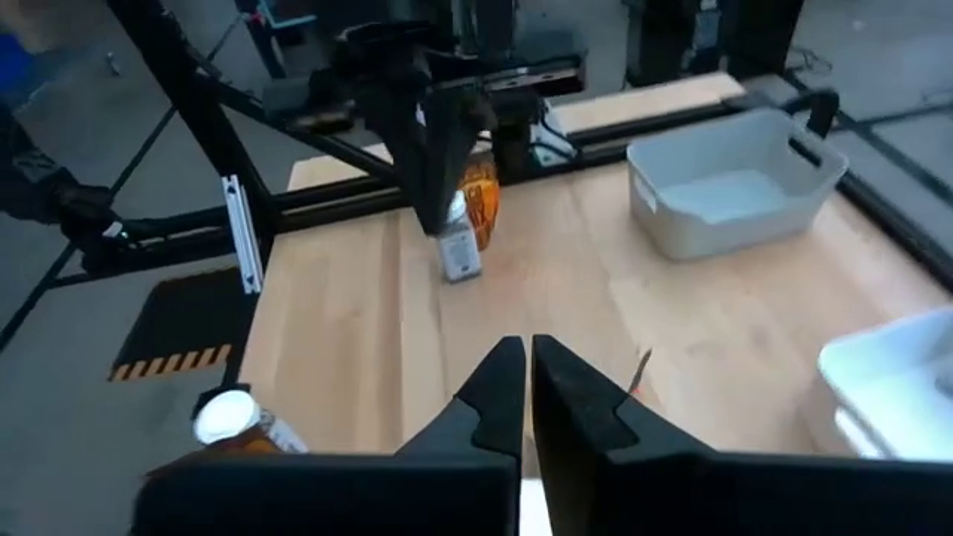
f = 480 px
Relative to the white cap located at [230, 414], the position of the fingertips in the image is higher.
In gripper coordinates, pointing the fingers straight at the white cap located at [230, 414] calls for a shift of 199 millimeters to the left and 173 millimeters down.
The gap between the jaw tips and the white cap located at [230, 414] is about 335 millimeters.
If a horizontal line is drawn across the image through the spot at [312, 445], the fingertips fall above it.
